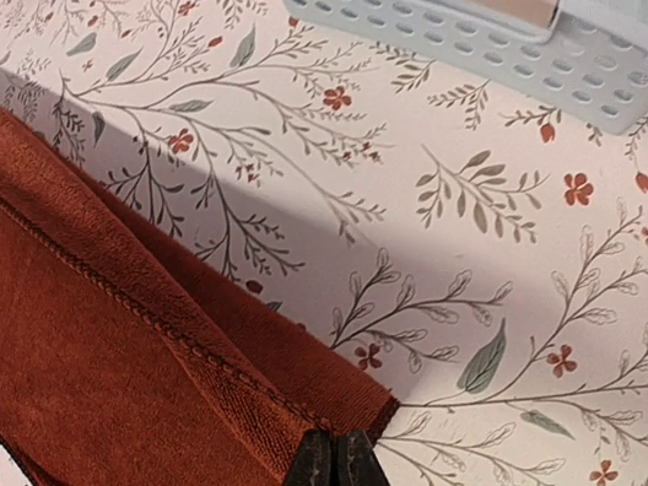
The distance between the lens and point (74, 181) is 7.6 inches.
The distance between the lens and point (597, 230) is 6.5 inches.
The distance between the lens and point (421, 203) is 7.3 inches.
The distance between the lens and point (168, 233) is 8.3 inches.
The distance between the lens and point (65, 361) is 8.3 inches.
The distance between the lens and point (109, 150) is 9.2 inches.
